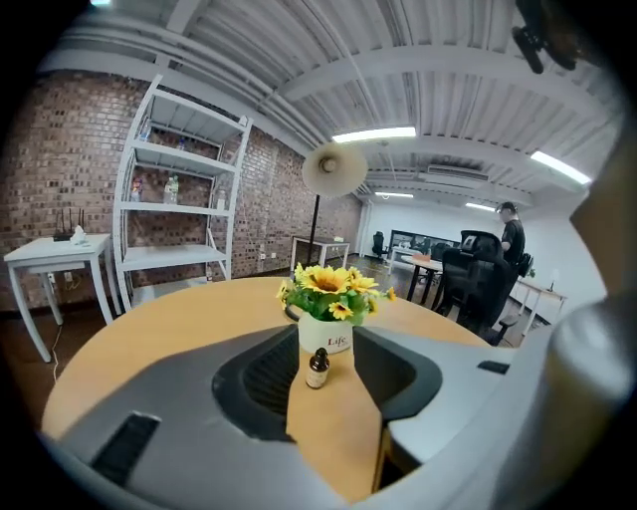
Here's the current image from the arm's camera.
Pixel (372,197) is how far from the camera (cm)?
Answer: 527.5
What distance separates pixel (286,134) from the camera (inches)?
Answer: 88.6
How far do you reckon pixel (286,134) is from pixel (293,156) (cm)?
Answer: 42.0
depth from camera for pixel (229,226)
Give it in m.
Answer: 1.306
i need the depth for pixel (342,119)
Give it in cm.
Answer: 218.3
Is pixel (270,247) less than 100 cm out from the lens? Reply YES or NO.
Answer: NO
